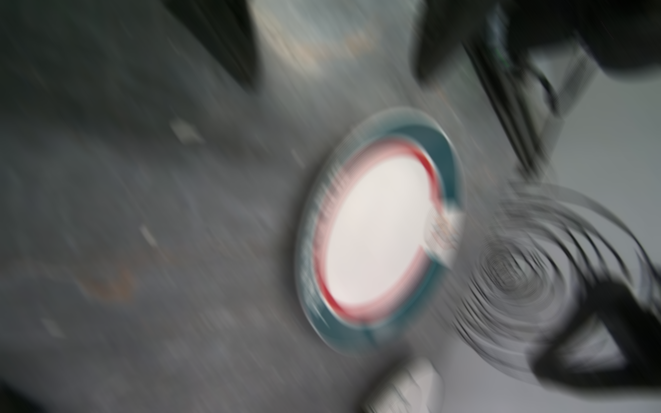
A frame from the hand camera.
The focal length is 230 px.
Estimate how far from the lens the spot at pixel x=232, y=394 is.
172 mm
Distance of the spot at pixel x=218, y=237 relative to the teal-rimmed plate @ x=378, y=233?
135 mm
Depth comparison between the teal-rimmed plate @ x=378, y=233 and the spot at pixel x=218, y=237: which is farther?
The teal-rimmed plate @ x=378, y=233
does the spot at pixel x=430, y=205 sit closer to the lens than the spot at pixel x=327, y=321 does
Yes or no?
No
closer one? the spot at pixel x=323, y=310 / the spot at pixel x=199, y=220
The spot at pixel x=199, y=220
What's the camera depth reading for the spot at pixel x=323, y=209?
161 mm
